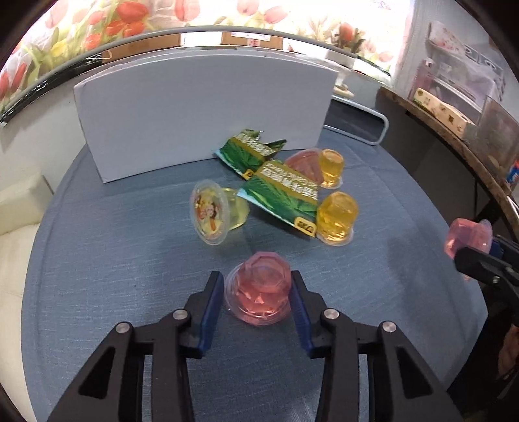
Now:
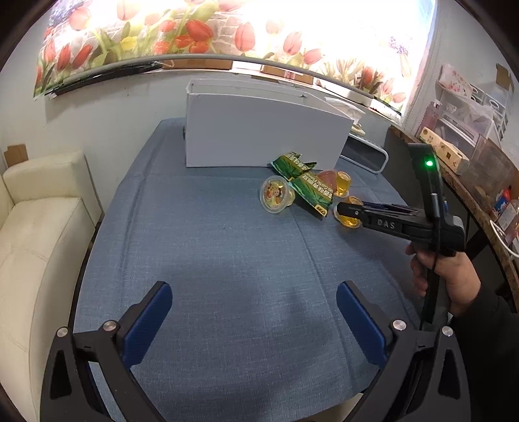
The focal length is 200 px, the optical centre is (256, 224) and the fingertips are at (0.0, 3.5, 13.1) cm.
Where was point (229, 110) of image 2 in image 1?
[134, 89]
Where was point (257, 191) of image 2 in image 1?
[189, 206]
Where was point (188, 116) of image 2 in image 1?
[82, 115]
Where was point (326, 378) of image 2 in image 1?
out of view
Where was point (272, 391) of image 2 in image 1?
out of view
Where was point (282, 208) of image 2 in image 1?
[223, 236]
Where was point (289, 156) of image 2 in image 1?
[241, 138]
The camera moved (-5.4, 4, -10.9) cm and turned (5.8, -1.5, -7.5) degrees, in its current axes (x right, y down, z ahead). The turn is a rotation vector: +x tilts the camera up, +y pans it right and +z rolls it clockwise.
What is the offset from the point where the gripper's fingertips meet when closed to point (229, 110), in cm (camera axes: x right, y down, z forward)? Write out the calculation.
In image 1: (134, 89)
Lens distortion: too large to triangulate
Depth by eye ~ 24.6 cm
Right of the camera ~ -3.8 cm
Down from the camera ~ -16.0 cm
From the fingertips = (right, down, depth) - fingertips = (-3.8, -16.0, 24.6) - (0.0, 3.5, 13.1) = (-3.8, -19.5, 11.5) cm
Would closing now pinch that exact spot? no
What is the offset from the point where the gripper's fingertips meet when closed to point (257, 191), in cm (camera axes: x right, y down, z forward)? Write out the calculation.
In image 1: (189, 206)
Lens distortion: small
With the camera's turn undone = (189, 206) rotated by (-5.8, 1.5, 7.5) degrees = (197, 218)
Disparity in x = 197 - 257 = -60 px
Pixels from centre = 197 - 256 = -59 px
Depth = (focal length * move right - pixels from centre * move ahead) / disparity = (200 * (-5.4) - (-59) * (-10.9)) / (-60) = (-1080 - 643.1) / (-60) = -1723.1 / (-60) = 28.7 cm
Right of the camera = (x - centre x) * depth / focal length = (257 - 256) * 28.7 / 200 = 0.1 cm
Down from the camera = (y - centre y) * depth / focal length = (191 - 224) * 28.7 / 200 = -4.7 cm
From the fingertips = (right, down, depth) - fingertips = (0.1, -4.7, 28.7) - (0.0, 3.5, 13.1) = (0.1, -8.2, 15.6) cm
Would closing now pinch that exact spot? no
